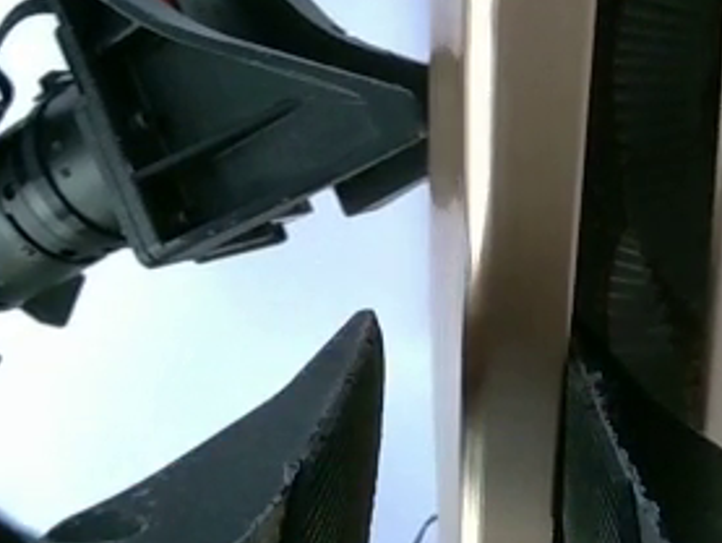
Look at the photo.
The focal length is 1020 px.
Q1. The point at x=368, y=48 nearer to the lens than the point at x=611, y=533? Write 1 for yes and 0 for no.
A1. 0

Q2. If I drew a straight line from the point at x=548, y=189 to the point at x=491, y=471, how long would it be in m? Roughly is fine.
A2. The distance is about 0.04 m.

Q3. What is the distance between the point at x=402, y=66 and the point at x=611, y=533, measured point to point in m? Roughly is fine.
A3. Close to 0.28 m.

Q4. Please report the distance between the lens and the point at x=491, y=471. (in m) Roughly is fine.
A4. It's 0.14 m away.

